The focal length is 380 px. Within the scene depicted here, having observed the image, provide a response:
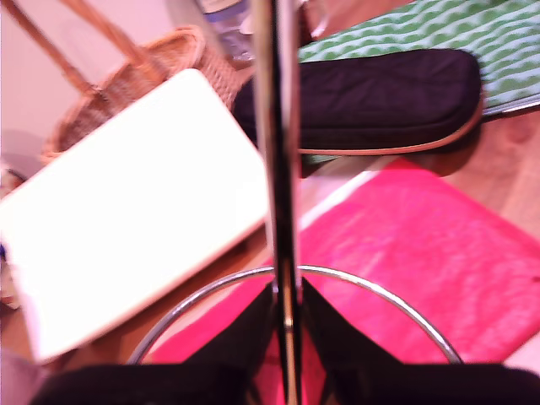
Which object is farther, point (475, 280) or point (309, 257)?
point (309, 257)

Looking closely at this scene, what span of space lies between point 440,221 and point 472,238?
0.078 feet

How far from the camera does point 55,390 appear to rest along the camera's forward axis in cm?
5.5

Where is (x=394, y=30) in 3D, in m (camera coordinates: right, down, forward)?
(0.120, -0.178, 0.387)

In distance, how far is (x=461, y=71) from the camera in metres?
0.28

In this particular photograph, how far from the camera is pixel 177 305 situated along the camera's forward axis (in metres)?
0.33

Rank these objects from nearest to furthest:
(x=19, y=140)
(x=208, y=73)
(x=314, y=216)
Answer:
1. (x=314, y=216)
2. (x=208, y=73)
3. (x=19, y=140)

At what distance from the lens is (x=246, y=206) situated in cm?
29.3

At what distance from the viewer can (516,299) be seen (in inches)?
8.33

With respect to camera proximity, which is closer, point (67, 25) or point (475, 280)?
point (475, 280)

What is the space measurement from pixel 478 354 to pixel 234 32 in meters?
0.52

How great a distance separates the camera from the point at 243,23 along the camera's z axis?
54.7 cm

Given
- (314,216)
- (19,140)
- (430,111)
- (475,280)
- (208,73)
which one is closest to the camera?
(475,280)

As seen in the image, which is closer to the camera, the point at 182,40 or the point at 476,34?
the point at 476,34

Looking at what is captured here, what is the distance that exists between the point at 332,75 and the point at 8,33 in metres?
0.39

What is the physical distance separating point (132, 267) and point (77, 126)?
0.798 feet

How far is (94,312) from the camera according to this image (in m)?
0.29

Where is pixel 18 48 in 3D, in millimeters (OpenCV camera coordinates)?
(-313, -193, 464)

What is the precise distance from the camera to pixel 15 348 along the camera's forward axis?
39.8 cm

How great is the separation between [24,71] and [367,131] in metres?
0.43

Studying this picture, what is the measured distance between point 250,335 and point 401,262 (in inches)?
7.42

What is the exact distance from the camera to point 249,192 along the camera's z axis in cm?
29.6

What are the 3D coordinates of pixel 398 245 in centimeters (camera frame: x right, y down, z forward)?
(8.6, 2.6, 26.6)
